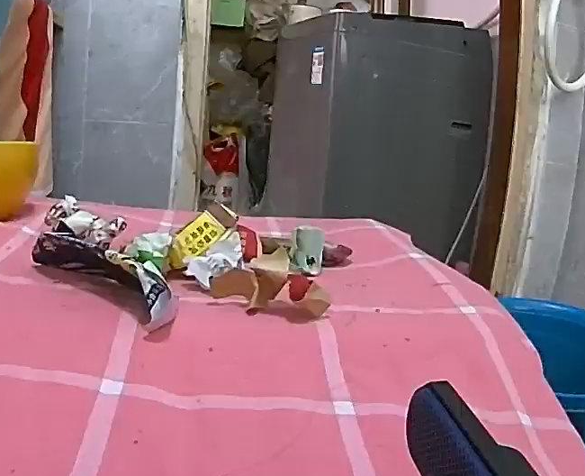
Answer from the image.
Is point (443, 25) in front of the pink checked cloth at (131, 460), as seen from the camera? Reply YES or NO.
NO.
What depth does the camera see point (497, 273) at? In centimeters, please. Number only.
119.0
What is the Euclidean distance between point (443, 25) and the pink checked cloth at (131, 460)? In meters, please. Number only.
1.437
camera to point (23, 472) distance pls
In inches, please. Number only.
6.6
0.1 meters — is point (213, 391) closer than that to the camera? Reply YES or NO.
NO.
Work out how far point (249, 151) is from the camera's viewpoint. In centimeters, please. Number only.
194.3
